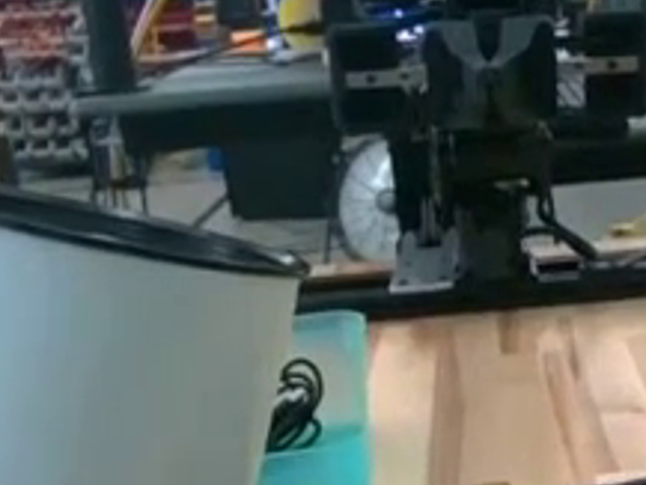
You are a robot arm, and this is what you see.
**Question:** What's the camera's distance to the spot at pixel column 573, row 361?
**Answer:** Approximately 24.6 inches

**Question:** what depth is the spot at pixel column 445, row 367 at
**Answer:** Approximately 25.5 inches

**Question:** what is distance of the spot at pixel column 385, row 58 to the camera
**Answer:** Approximately 23.3 inches

